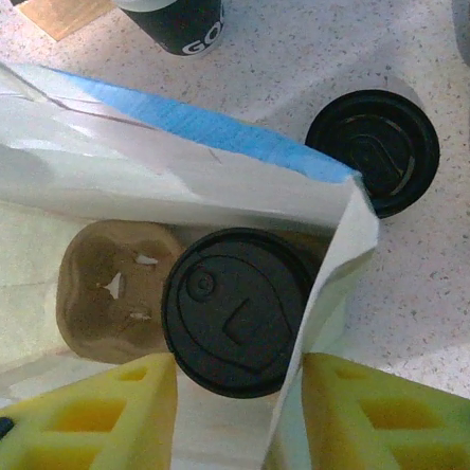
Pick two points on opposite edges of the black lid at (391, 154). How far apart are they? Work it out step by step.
Physical size ≈ 8.7 cm
Edges: (335, 99), (426, 188)
Size in the image = √((426 − 335)² + (188 − 99)²) = 127 px
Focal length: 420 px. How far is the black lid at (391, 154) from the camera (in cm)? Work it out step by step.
Depth = focal length × physical size / size in the image = 420 × 8.7 / 127 = 28.8 cm
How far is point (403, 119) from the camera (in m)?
0.290
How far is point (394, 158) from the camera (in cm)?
29.9
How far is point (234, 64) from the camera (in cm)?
35.9
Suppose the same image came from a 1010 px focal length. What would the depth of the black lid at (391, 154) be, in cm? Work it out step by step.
Depth = focal length × physical size / size in the image = 1010 × 8.7 / 127 = 69.2 cm
